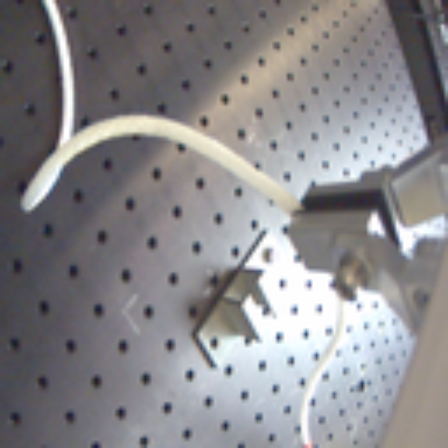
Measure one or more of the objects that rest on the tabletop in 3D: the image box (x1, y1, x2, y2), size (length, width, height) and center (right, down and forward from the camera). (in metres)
metal bracket: [192, 234, 280, 368], [0.088, 0.048, 0.029], [0.023, 0.050, 0.279] m

